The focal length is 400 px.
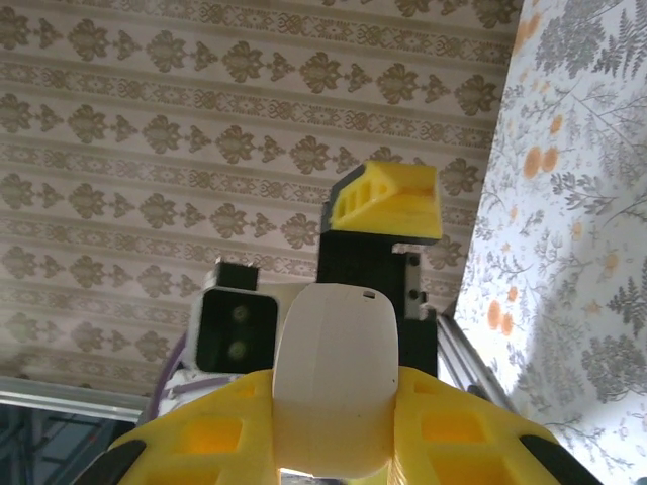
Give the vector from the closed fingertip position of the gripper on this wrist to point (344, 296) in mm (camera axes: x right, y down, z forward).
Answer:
(3, -22, 6)

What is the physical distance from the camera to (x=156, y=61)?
0.686 metres

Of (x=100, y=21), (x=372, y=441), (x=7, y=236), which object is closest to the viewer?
(x=372, y=441)

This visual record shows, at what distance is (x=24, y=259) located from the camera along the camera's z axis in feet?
2.544

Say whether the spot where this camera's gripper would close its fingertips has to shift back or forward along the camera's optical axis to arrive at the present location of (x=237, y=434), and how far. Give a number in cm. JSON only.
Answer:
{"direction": "back", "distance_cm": 2.7}

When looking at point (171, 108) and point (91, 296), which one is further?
point (91, 296)

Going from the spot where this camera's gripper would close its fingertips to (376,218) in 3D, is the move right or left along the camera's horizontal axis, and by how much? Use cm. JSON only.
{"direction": "right", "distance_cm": 2.1}

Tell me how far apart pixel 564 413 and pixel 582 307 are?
0.323 feet

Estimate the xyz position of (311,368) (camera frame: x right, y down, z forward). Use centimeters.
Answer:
(-0.3, 2.7, 8.4)

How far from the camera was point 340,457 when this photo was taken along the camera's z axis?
82 mm

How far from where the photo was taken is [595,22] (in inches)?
15.38

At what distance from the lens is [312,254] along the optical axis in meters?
0.754

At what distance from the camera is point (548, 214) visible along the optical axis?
0.430 meters

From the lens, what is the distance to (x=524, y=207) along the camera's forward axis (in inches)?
19.20

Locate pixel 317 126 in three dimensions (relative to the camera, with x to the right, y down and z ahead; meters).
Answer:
(-0.015, -0.206, 0.703)

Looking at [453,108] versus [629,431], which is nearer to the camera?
[629,431]

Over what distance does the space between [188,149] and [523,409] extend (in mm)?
653

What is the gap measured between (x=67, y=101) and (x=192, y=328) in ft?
2.365

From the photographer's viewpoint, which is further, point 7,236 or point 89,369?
point 89,369

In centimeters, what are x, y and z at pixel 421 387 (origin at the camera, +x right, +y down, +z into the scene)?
(2.0, 3.0, 8.2)

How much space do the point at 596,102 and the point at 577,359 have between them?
241 mm

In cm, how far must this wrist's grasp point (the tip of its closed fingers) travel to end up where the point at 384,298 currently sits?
2.7

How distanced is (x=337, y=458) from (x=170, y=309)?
780 mm

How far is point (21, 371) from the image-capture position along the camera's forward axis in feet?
2.745

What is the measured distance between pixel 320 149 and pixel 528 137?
1.124ft

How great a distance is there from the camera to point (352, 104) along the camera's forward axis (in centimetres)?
69.3

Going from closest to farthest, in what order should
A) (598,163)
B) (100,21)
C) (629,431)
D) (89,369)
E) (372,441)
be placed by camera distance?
(372,441), (629,431), (598,163), (100,21), (89,369)
